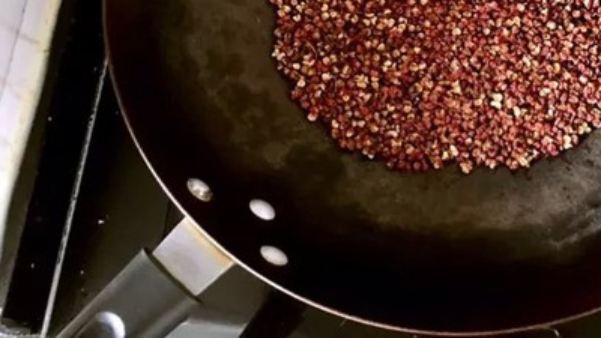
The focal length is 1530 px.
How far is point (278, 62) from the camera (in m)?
0.73
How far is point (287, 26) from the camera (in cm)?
73.3
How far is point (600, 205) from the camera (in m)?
0.71
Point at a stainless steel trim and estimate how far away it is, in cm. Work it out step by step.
Position in the image: (191, 257)
Edge pixels: (166, 236), (218, 278)
Size in pixels = sqrt((218 - 166)^2 + (278 - 236)^2) = 67 px
True size: about 2.8 cm
Depth = focal length * true size / size in pixels = 1530 * 2.8 / 67 = 63.9 cm
